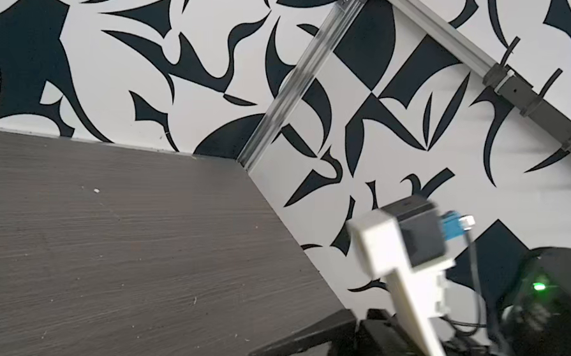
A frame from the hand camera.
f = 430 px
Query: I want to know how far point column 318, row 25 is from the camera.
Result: 36.2 inches
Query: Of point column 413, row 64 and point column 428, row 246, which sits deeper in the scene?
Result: point column 413, row 64
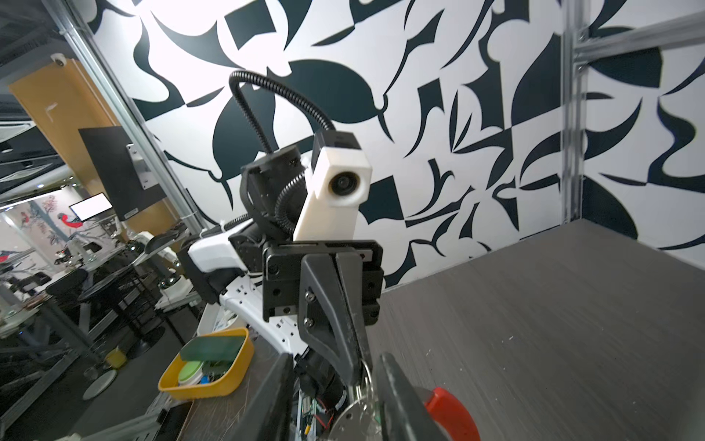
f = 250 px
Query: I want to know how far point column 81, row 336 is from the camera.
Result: 92.0 inches
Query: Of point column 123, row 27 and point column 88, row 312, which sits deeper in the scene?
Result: point column 88, row 312
